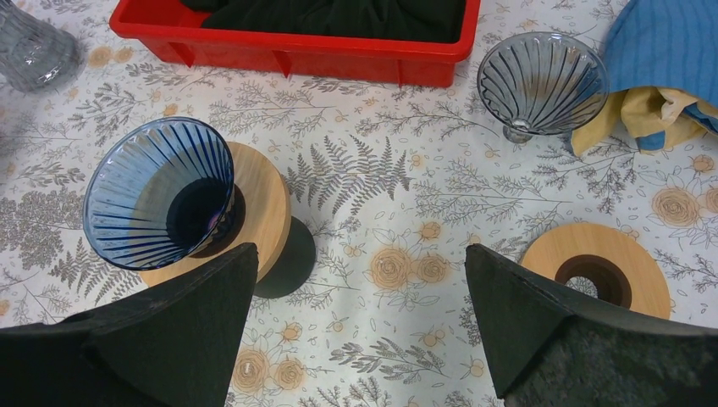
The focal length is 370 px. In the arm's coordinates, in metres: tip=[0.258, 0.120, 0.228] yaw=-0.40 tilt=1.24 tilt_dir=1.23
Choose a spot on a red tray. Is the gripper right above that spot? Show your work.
Red tray: pixel (185, 50)
Going straight down, the gripper lands at: (401, 306)
Offset right in the image ≈ -0.261 m
Offset up in the image ≈ 0.316 m
Image right, in the arm's axes = (cos(yaw), sin(yaw)) = (cos(-0.40), sin(-0.40)) = (0.921, -0.389)
Image up, in the arm's axes = (-sin(yaw), cos(yaw)) = (0.389, 0.921)
Move = offset right · image right + offset up · image up = -0.261 · (0.921, -0.389) + 0.316 · (0.389, 0.921) = (-0.117, 0.393) m
Goal = tip + move = (0.258, 0.120) + (-0.117, 0.393) = (0.141, 0.513) m
Length of the move = √((-0.117)² + 0.393²) = 0.410 m
Lined up (within 0.02 m)? 0.410 ≥ 0.02, so no
